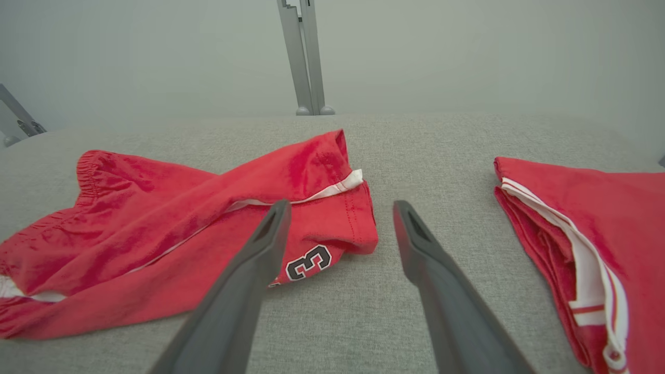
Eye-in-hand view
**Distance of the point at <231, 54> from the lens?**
625mm

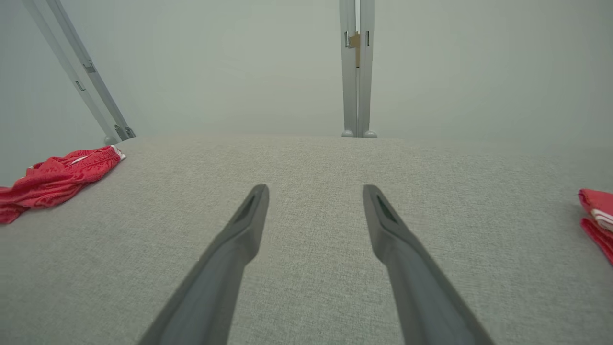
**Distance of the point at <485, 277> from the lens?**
187mm

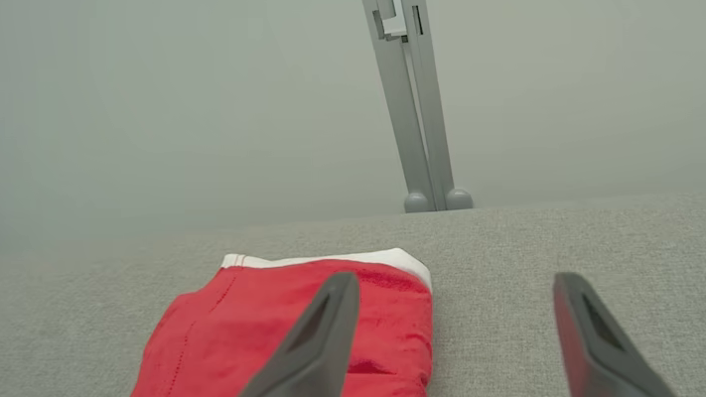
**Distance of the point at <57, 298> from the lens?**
473mm

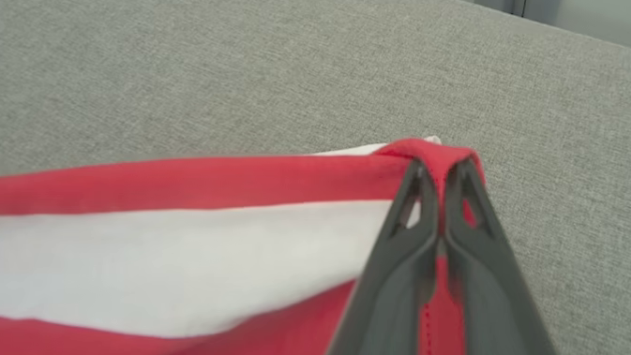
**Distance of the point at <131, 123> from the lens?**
255mm

